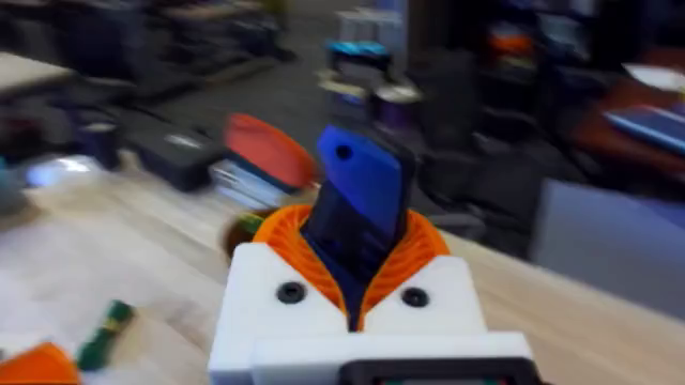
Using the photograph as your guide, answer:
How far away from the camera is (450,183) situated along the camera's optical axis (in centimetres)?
160.9

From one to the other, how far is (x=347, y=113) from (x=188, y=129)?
2630 millimetres

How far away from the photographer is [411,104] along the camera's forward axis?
10.398 feet

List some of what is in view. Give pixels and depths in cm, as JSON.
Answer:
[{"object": "screwdriver", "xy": [359, 214], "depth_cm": 16.5}]

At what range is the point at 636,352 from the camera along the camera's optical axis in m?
0.50

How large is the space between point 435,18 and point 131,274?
11.420 feet

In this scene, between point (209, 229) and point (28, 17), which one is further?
point (28, 17)

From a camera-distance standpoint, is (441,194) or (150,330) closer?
(150,330)

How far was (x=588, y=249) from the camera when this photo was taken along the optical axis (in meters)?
1.40

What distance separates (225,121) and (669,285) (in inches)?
125.60

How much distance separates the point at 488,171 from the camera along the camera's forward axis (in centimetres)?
169.3

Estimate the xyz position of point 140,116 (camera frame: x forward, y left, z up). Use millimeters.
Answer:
(3500, 1846, 637)

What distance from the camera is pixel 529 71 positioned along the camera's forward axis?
2910 mm

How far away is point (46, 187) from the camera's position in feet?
2.75

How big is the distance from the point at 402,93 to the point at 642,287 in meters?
2.29

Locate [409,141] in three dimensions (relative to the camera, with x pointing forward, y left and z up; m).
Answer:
(3.161, -0.504, 0.367)

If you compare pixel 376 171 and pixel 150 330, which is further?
pixel 150 330

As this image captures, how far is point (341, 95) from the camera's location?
345.3 cm
